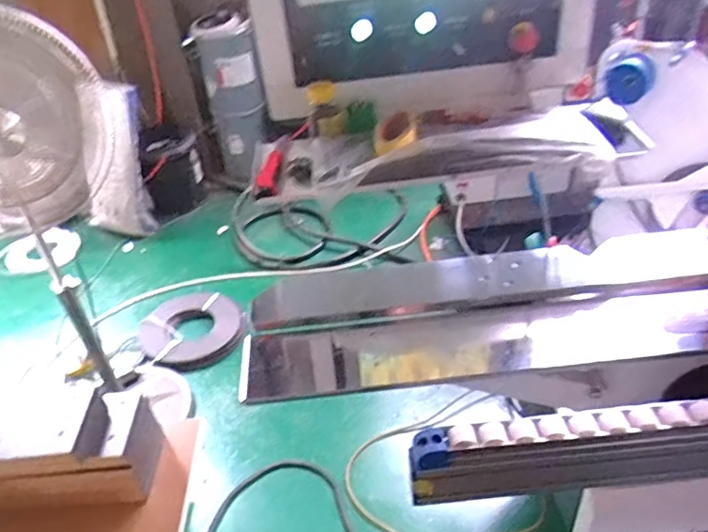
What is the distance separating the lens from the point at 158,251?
278.4 centimetres

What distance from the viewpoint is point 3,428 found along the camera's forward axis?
6.391 feet

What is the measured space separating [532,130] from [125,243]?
221.9 centimetres

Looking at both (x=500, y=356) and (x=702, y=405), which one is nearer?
(x=702, y=405)

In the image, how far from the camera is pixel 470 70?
1.11 meters

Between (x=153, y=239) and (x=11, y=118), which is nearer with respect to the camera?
(x=11, y=118)

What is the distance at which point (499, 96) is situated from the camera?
1.12 m

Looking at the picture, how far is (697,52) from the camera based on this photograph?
172.8 centimetres

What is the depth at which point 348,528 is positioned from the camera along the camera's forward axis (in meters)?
1.60

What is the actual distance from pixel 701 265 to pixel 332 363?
87.9 cm

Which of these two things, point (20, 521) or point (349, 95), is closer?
point (20, 521)

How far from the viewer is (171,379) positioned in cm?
206.4

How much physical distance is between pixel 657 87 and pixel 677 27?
58.6cm

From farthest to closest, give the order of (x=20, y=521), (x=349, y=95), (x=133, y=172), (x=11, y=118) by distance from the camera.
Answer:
1. (x=133, y=172)
2. (x=11, y=118)
3. (x=349, y=95)
4. (x=20, y=521)

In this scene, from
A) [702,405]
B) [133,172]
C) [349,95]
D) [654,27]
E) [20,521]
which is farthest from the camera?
[133,172]

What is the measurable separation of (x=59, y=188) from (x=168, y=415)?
810 millimetres

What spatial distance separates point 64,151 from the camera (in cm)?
147.9

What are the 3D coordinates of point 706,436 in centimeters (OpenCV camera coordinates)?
(44.8, 21.7, 73.8)

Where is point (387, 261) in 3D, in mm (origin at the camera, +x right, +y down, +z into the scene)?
(147, -15, 2632)

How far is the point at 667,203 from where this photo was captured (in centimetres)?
199.9

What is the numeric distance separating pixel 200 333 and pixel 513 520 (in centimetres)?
130.2

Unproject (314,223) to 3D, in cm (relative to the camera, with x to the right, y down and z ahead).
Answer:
(-18.2, -19.1, 273.7)

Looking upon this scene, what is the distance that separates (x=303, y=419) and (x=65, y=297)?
0.82 m
